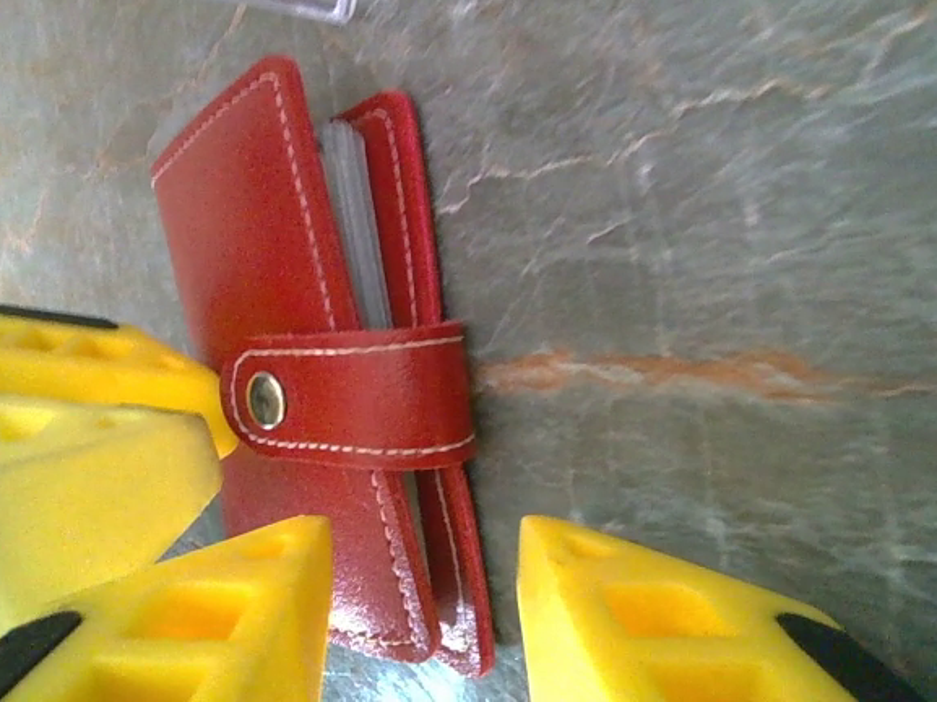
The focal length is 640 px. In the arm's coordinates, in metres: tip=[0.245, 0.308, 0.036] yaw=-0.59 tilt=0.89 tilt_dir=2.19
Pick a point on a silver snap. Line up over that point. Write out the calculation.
Silver snap: at (267, 405)
Going straight down, the gripper lands at: (510, 505)
Offset right in the picture ≈ -0.034 m
Offset up in the picture ≈ 0.015 m
Picture right, in the arm's axes = (cos(yaw), sin(yaw)) = (cos(-0.59), sin(-0.59)) = (0.831, -0.556)
Picture up, in the arm's axes = (-sin(yaw), cos(yaw)) = (0.556, 0.831)
Move = offset right × picture right + offset up × picture up = -0.034 × (0.831, -0.556) + 0.015 × (0.556, 0.831) = (-0.020, 0.031) m
Target = tip + move = (0.245, 0.308) + (-0.020, 0.031) = (0.225, 0.339) m
Length of the move = √((-0.020)² + 0.031²) = 0.037 m
Lined up to begin with (within 0.02 m)? 0.037 ≥ 0.02, so no
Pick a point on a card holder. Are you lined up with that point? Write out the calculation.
Card holder: at (343, 410)
Going straight down, the gripper lands at: (510, 505)
Offset right in the picture ≈ -0.017 m
Offset up in the picture ≈ 0.016 m
Picture right, in the arm's axes = (cos(yaw), sin(yaw)) = (cos(-0.59), sin(-0.59)) = (0.831, -0.556)
Picture up, in the arm's axes = (-sin(yaw), cos(yaw)) = (0.556, 0.831)
Move = offset right × picture right + offset up × picture up = -0.017 × (0.831, -0.556) + 0.016 × (0.556, 0.831) = (-0.005, 0.023) m
Target = tip + move = (0.245, 0.308) + (-0.005, 0.023) = (0.240, 0.331) m
Length of the move = √((-0.005)² + 0.023²) = 0.024 m
Lined up (within 0.02 m)? 0.024 ≥ 0.02, so no
